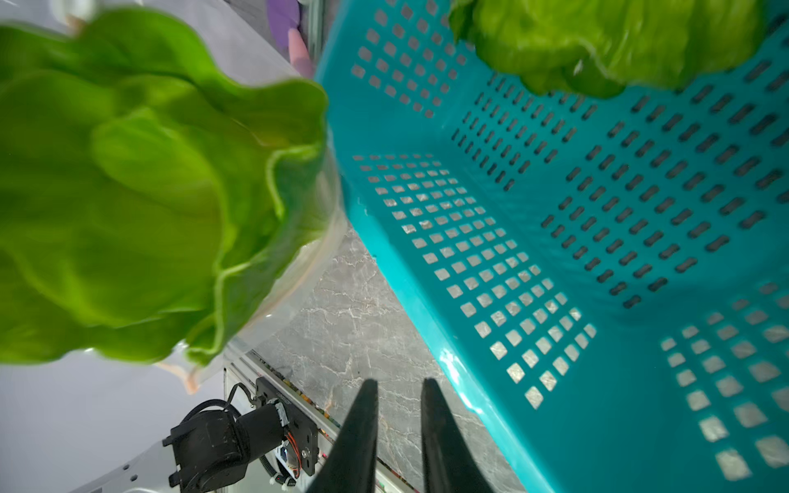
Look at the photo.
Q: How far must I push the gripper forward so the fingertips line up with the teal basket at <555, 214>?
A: About 4.4 in.
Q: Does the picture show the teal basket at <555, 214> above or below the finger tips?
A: Above.
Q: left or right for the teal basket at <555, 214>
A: Right.
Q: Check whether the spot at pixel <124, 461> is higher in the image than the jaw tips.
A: No.
